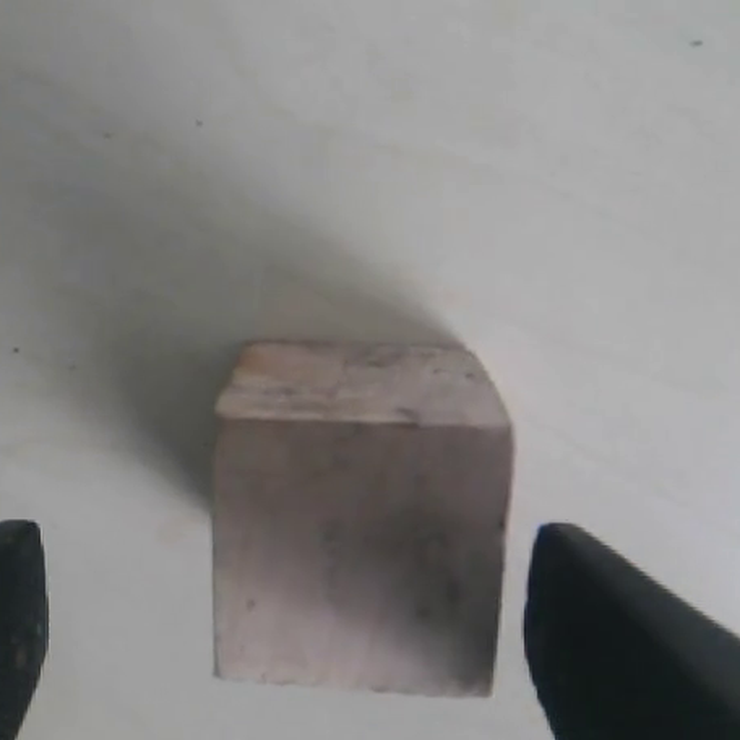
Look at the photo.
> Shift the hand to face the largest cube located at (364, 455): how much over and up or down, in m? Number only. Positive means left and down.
(-0.011, -0.024)
